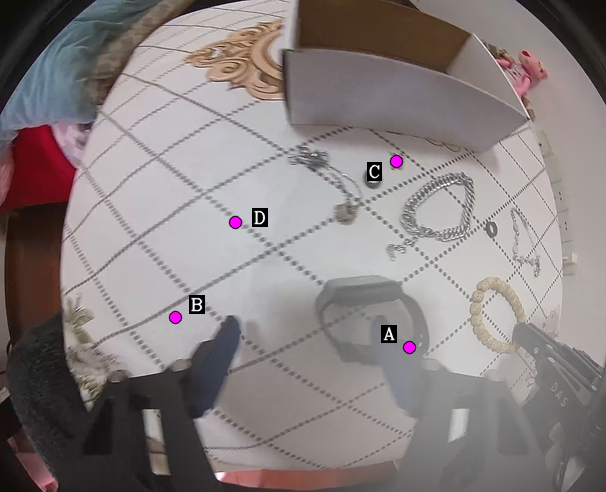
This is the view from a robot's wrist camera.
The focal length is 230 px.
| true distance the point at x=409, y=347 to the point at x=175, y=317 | 14.1 centimetres |
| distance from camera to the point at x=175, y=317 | 13.6 centimetres |
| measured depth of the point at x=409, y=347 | 8.7 centimetres |
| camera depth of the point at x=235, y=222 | 14.3 centimetres |
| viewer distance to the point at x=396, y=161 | 14.9 centimetres |
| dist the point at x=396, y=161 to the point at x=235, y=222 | 12.0 centimetres |
